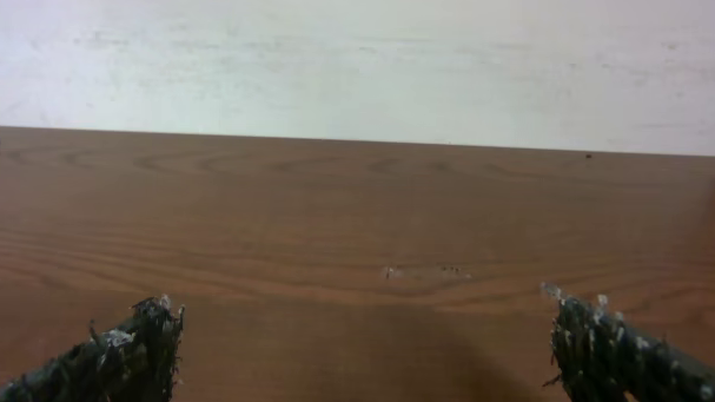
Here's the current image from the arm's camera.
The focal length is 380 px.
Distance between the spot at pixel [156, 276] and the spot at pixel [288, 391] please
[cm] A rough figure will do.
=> 17 cm
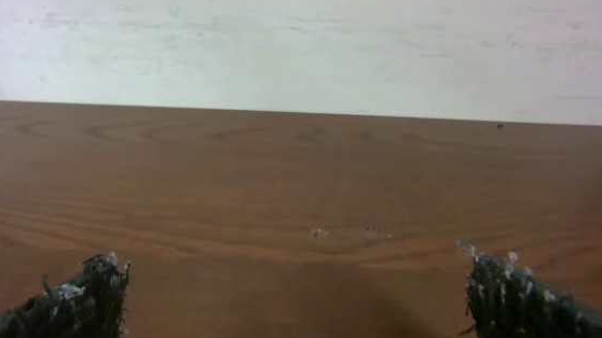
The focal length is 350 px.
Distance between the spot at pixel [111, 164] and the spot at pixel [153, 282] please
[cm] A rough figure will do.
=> 22 cm
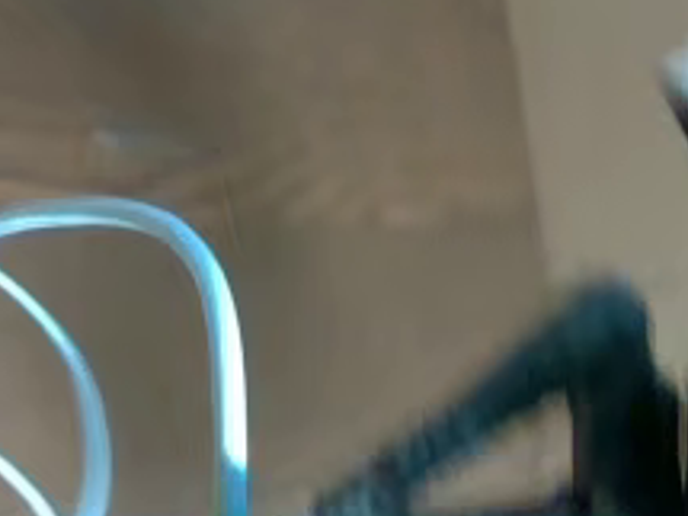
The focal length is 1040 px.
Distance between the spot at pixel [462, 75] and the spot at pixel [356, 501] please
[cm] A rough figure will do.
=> 74 cm
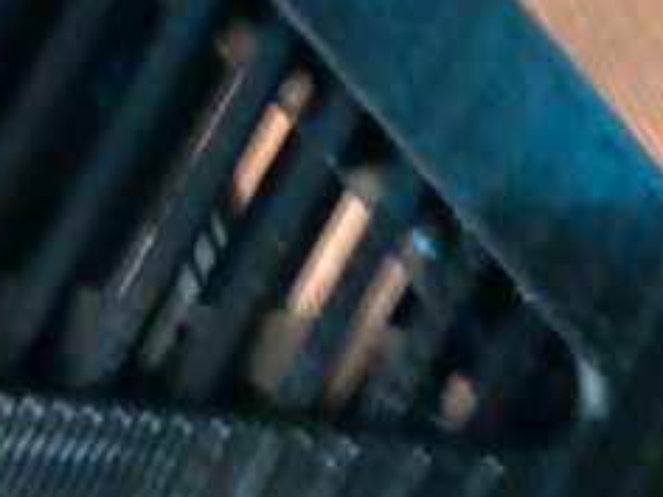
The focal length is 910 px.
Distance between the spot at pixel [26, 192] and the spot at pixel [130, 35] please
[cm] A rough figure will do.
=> 1 cm
